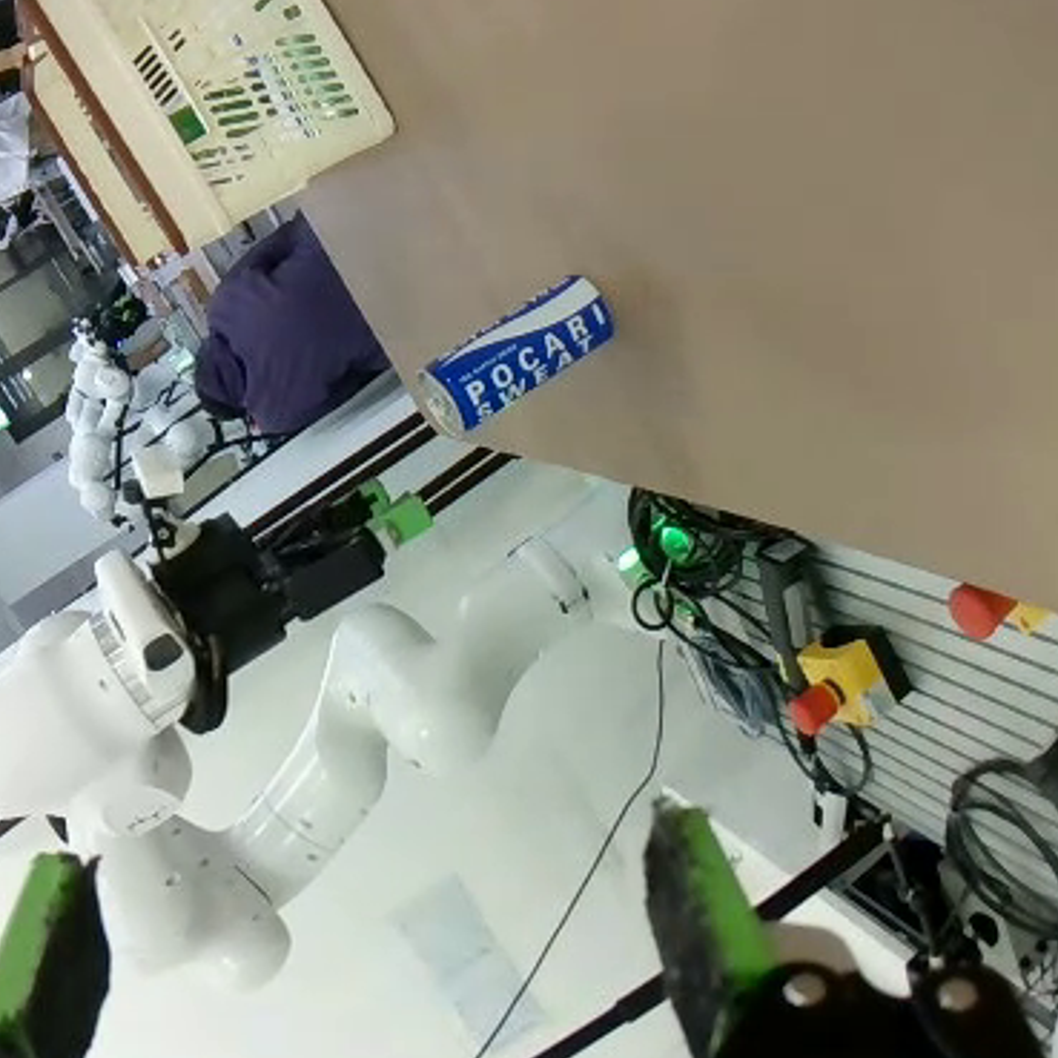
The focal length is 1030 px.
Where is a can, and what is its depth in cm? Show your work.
Pixel: (520, 356)
Endpoints: (495, 324), (538, 389)
Span in the image = sqrt((538 - 495)^2 + (389 - 324)^2) = 78 px
Physical span ≈ 5.1 cm
Depth = focal length * physical span / span in the image = 1030 * 5.1 / 78 = 67.3 cm
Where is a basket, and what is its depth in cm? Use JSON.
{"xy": [210, 50], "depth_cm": 72.2}
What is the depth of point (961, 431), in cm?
43.1
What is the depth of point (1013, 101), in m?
0.294
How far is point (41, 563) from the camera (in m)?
6.277
